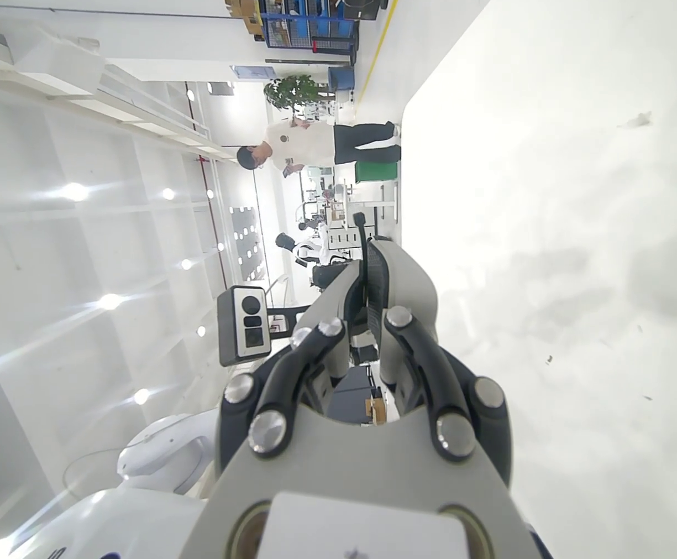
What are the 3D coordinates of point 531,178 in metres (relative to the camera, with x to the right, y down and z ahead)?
(0.189, -0.098, 0.213)

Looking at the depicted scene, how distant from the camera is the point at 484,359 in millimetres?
325

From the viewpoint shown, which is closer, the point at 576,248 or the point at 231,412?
the point at 231,412

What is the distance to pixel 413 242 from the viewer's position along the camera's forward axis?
55.1cm

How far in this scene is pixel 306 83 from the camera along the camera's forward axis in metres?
4.573

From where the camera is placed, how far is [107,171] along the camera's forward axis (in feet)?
13.562

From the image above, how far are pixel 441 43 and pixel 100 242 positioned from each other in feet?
16.207

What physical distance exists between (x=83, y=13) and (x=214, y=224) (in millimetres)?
3751

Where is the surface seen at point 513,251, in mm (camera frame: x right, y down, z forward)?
(193, -31, 249)

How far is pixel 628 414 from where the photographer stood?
0.532 feet

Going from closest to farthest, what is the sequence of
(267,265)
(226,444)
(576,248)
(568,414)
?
(226,444) < (576,248) < (568,414) < (267,265)

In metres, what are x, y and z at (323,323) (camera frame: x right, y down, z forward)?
(-0.005, 0.015, 0.091)

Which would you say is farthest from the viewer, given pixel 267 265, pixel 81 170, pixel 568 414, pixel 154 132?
pixel 267 265

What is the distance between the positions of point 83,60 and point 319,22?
338.5cm

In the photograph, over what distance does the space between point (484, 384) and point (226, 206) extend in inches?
286.39

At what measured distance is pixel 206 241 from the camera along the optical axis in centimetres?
601.9

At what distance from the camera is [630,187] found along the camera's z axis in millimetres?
139

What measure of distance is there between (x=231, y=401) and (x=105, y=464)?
18.447 ft

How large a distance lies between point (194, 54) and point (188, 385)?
580.6 centimetres

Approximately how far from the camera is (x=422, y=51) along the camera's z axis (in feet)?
5.721

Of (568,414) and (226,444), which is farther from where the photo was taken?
(568,414)

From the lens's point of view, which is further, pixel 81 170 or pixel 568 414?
pixel 81 170

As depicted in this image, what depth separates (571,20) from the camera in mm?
155
